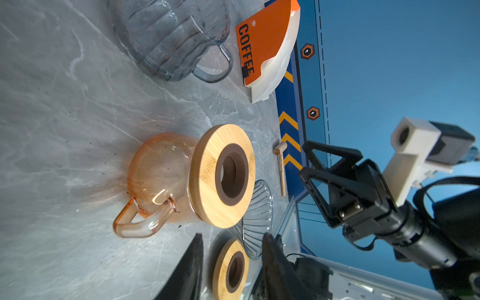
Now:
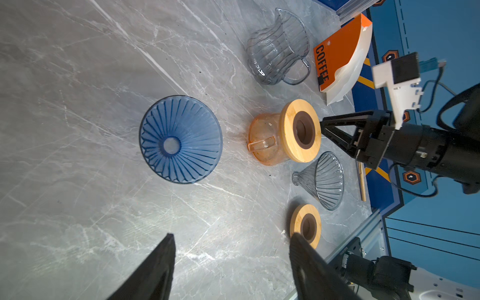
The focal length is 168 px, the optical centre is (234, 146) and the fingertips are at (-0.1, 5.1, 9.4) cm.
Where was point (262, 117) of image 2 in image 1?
[158, 139]
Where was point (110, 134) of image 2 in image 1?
out of view
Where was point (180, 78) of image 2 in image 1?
out of view
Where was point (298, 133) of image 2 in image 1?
[223, 178]
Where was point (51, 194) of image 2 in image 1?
out of view
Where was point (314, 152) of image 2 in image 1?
[245, 204]
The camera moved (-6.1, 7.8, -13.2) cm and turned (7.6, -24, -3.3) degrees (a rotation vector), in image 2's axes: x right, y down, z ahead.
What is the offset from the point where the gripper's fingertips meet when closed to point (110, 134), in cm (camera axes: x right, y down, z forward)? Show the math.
Match in image 1: out of view, so can't triangulate
Estimated depth ≈ 22.0 cm
Right of the camera = (x − centre x) × depth ÷ focal length = (110 − 234) × 22.0 ÷ 168 = -16.2 cm
Down from the camera = (y − centre y) × depth ÷ focal length = (134 − 146) × 22.0 ÷ 168 = -1.6 cm
Offset = (right, down, depth) − fingertips = (-16.2, -1.6, 22.0) − (-0.1, 5.1, 9.4) = (-16.1, -6.7, 12.6) cm
Between the fingers? no
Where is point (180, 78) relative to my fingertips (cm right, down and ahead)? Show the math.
Match in image 1: out of view, so can't triangulate
Estimated depth ≈ 27.8 cm
Right of the camera ≈ -8.8 cm
Down from the camera ≈ -10.5 cm
Offset = (right, down, depth) − fingertips = (-8.8, -10.5, 27.8) − (-0.1, 5.1, 9.4) = (-8.7, -15.6, 18.4) cm
Between the fingers? no
